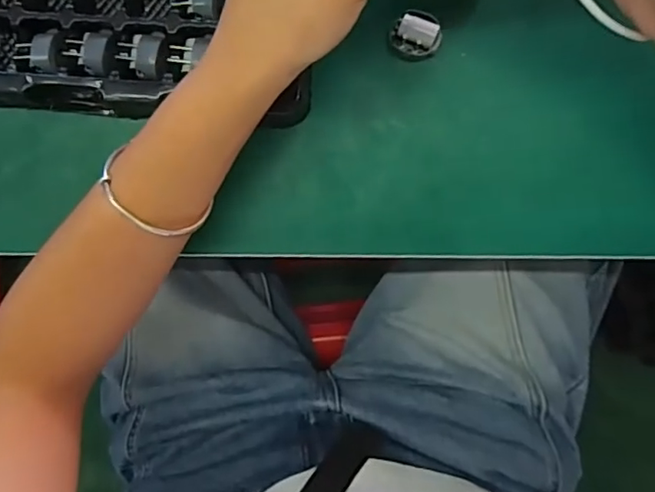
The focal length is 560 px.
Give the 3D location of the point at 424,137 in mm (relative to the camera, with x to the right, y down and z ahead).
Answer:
(57, -66, 339)

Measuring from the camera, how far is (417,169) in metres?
0.343

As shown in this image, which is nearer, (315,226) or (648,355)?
(315,226)

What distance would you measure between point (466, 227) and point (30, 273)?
0.253 m

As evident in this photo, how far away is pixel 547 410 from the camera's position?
1.630 ft

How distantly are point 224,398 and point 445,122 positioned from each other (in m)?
0.292

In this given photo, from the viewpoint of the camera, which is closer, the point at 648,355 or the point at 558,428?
the point at 558,428

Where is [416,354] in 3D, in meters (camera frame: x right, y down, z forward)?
(0.073, 0.089, 0.507)

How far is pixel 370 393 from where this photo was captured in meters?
0.473

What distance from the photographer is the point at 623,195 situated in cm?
33.8

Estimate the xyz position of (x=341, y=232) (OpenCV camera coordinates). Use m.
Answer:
(0.007, -0.010, 0.350)

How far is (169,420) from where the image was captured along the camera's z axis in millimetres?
481

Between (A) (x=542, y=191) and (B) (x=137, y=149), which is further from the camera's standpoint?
(A) (x=542, y=191)

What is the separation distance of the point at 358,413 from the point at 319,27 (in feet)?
1.022

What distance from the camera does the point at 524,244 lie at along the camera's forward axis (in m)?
0.355

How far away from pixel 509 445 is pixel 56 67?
1.402 ft

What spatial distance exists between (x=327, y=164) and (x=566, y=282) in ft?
0.864

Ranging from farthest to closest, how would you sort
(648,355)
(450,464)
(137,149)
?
(648,355)
(450,464)
(137,149)

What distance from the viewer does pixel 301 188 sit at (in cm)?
34.4

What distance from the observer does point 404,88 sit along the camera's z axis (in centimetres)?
33.4

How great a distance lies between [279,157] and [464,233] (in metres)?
0.120

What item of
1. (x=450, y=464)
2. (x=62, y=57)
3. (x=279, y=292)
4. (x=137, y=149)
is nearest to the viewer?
(x=137, y=149)

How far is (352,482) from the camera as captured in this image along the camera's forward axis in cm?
41.6
